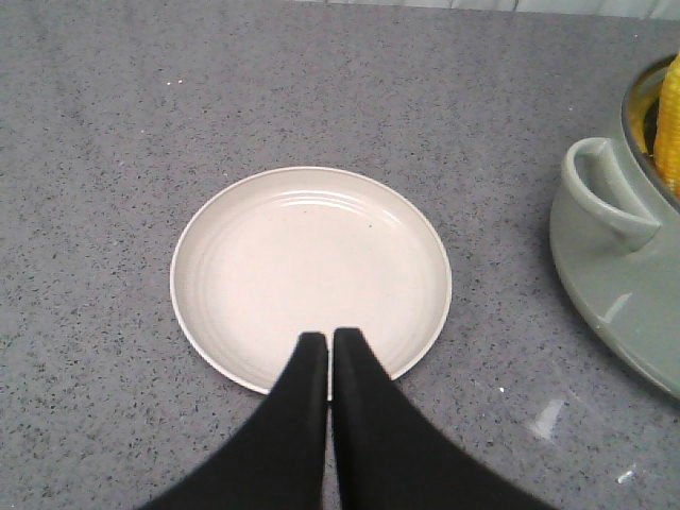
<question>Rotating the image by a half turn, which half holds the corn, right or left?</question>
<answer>left</answer>
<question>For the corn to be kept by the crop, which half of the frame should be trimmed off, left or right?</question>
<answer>left</answer>
